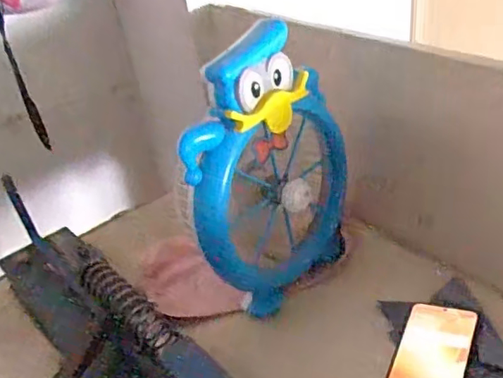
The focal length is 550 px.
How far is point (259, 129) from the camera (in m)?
0.580
